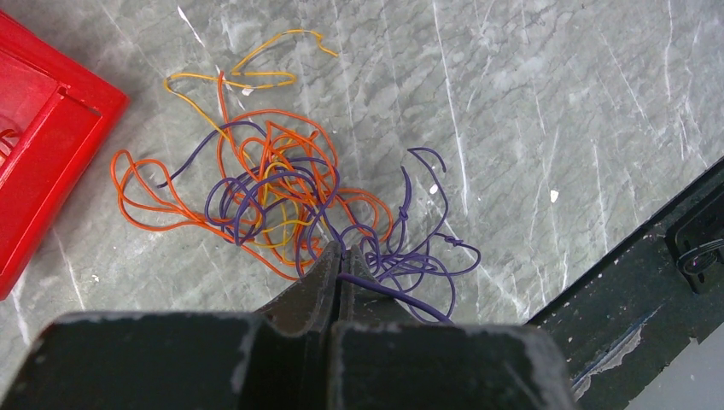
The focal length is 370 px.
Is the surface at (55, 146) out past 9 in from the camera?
no
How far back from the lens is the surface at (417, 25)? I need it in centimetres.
26.0 cm
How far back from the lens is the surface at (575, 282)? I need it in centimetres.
31.4 cm
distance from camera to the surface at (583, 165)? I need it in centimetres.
30.3 cm
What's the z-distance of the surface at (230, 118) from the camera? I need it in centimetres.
22.9 cm
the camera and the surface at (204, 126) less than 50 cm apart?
yes
